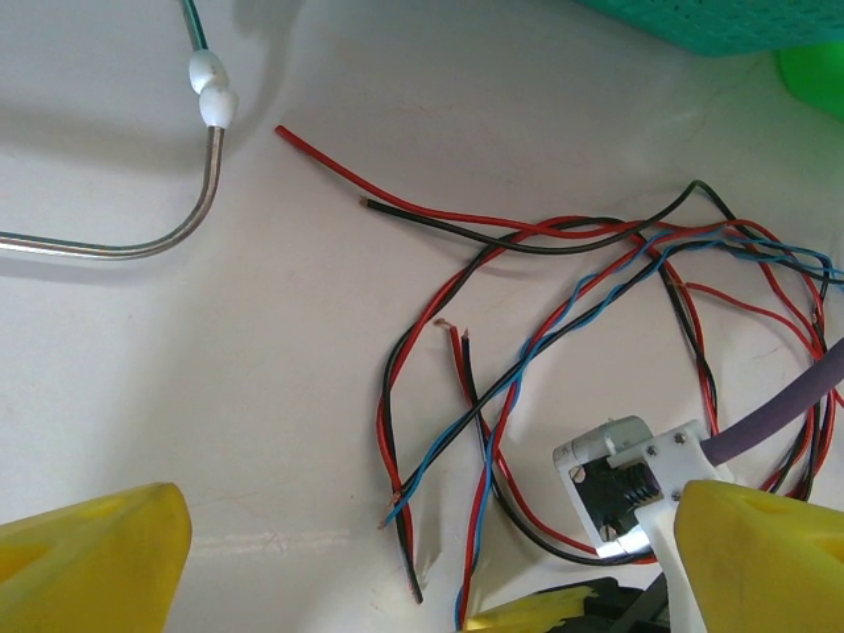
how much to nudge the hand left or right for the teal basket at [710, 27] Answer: It comes to 5.2 inches right.
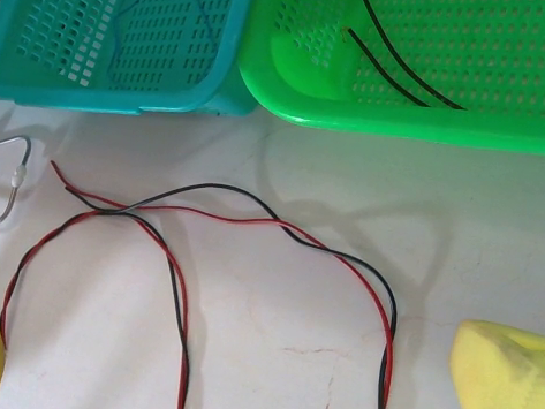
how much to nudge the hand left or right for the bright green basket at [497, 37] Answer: It comes to 7.0 inches right.
